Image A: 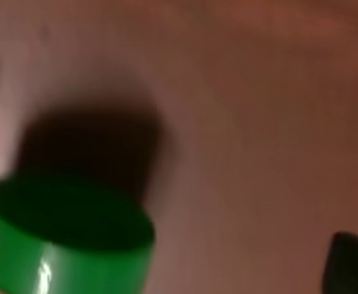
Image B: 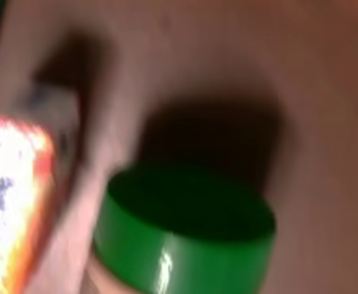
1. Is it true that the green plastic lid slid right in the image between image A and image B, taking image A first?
yes
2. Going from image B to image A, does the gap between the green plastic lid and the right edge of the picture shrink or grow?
grow
